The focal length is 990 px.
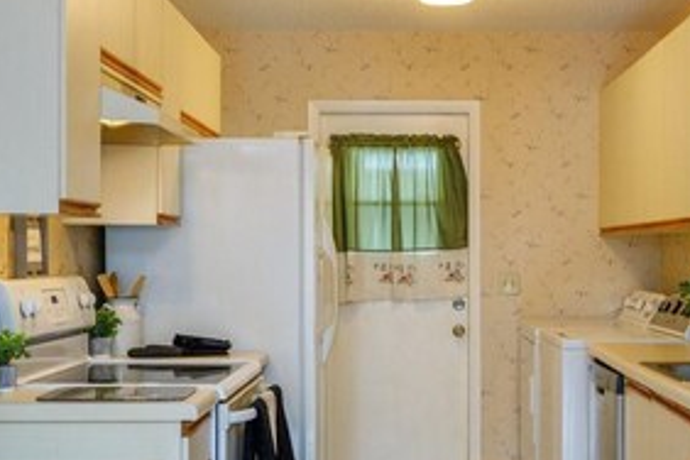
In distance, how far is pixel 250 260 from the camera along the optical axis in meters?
3.53

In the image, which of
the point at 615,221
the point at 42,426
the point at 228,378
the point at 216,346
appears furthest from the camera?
the point at 615,221

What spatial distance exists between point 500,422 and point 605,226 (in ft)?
3.77

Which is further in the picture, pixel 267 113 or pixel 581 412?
pixel 267 113

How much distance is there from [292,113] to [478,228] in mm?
1104

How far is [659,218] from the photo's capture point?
12.3 feet

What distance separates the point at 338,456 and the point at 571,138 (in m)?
2.02

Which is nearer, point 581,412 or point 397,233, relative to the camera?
point 581,412

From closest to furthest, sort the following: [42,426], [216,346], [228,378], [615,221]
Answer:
[42,426] < [228,378] < [216,346] < [615,221]

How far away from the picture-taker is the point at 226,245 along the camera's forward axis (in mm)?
3544

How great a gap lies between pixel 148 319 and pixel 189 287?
18 cm

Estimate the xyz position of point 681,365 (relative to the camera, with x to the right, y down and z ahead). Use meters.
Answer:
(1.06, 0.43, 3.04)

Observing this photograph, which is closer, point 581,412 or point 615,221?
point 581,412

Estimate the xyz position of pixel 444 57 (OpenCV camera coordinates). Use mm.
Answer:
(511, -877, 5061)

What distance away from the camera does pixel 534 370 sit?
4409mm

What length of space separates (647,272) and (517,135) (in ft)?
3.19

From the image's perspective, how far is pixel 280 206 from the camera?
3.51m

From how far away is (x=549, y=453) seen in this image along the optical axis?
4.11 meters

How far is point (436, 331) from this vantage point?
512 centimetres

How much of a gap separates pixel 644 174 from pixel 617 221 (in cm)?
54

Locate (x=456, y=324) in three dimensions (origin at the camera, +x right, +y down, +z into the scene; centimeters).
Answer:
(58, 49, 511)

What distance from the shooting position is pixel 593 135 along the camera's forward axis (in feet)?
16.4

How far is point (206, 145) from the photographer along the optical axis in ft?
11.7
